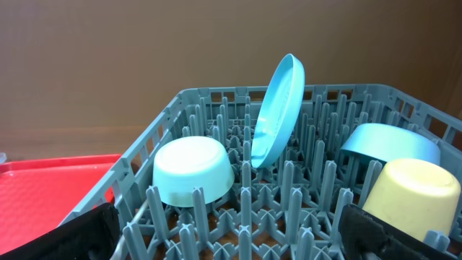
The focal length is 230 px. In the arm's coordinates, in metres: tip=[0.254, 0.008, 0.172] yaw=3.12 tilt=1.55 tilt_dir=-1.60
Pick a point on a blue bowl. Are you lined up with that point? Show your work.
Blue bowl: at (380, 141)
Going straight down, the gripper lands: below the picture
Gap right in the picture ~ 0.186 m
Gap up in the picture ~ 0.186 m
Picture right, in the arm's axes = (cos(yaw), sin(yaw)) = (cos(3.12), sin(3.12)) = (-1.000, 0.022)
Picture up, in the arm's axes = (-sin(yaw), cos(yaw)) = (-0.022, -1.000)
Move = gap right * picture right + gap up * picture up = 0.186 * (-1.000, 0.022) + 0.186 * (-0.022, -1.000) = (-0.190, -0.182) m
New position = tip + move = (0.254, 0.008) + (-0.190, -0.182) = (0.064, -0.174) m
Length of the move = sqrt((-0.190)**2 + (-0.182)**2) = 0.263 m
Lined up (within 0.02 m)? 0.263 >= 0.02, so no
